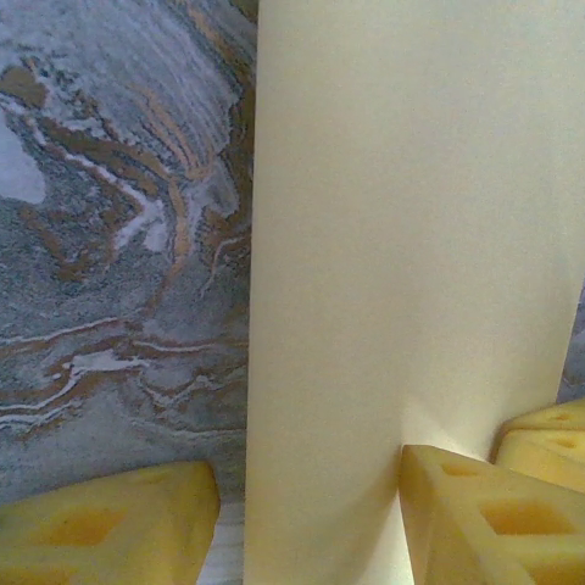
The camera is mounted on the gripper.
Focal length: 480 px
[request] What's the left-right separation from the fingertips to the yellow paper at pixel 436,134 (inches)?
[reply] Should be 1.0in to the right.
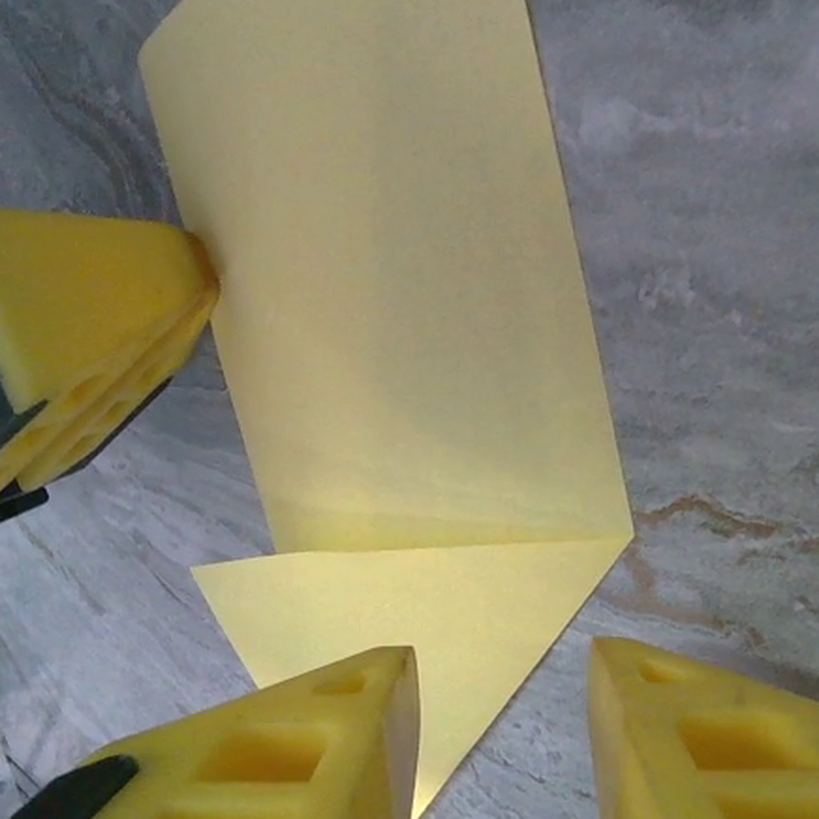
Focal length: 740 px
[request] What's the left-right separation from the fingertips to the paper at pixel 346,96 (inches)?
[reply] Should be 1.0in to the left.
